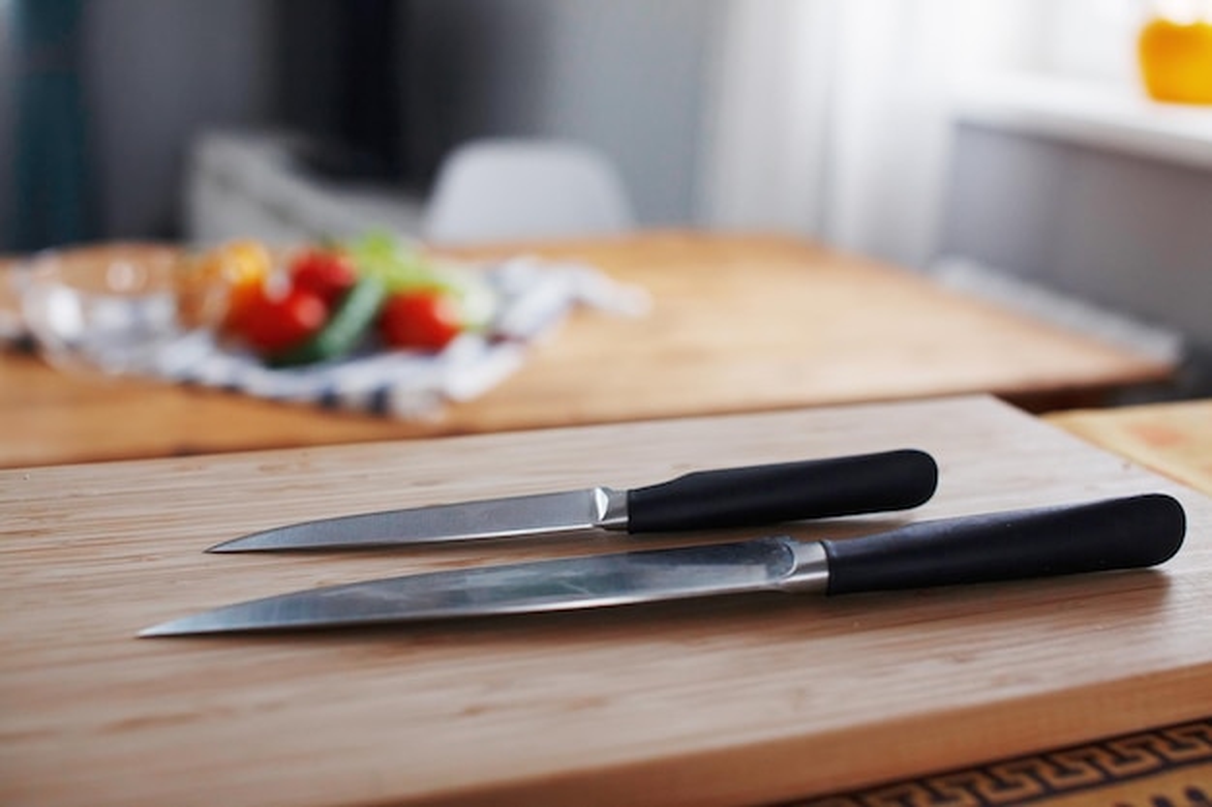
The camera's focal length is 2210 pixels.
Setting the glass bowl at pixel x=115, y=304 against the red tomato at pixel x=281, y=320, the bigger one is the glass bowl.
